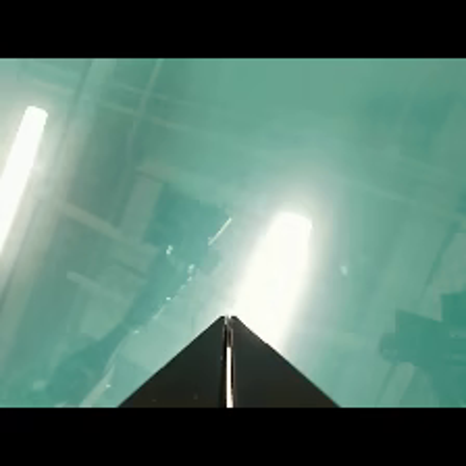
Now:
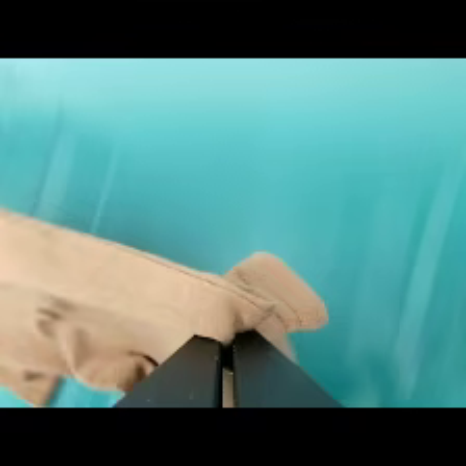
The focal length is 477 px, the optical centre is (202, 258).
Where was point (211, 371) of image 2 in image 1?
on the gripper
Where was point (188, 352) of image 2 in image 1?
on the gripper
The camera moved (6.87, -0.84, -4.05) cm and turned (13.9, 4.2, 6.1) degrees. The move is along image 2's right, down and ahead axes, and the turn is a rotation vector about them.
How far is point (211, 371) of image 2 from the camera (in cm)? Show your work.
Match in image 1: it moves with the camera, so can't triangulate
Depth ≈ 12.2 cm
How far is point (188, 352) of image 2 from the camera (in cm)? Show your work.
Match in image 1: it moves with the camera, so can't triangulate
Depth ≈ 13.4 cm
